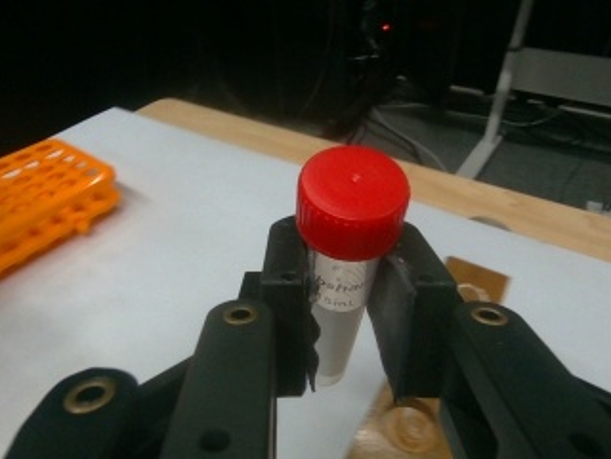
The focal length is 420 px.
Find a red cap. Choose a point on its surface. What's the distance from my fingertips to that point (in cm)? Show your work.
Where the fingertips would meet: pixel (331, 253), depth: about 11.2 cm
Red cap: pixel (354, 186), depth: about 7.8 cm
Forward = object depth - fingertip depth = 7.8 - 11.2 = -3.4 cm
Right of the fingertips: about 0.1 cm
Down from the fingertips: about -1.4 cm
Straight-line distance = sqrt(forward^2 + right^2 + down^2) = sqrt((-3.4)^2 + 0.1^2 + (-1.4)^2) = 3.7 cm
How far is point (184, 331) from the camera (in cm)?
31.2
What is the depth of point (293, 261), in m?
0.08
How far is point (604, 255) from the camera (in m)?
0.38
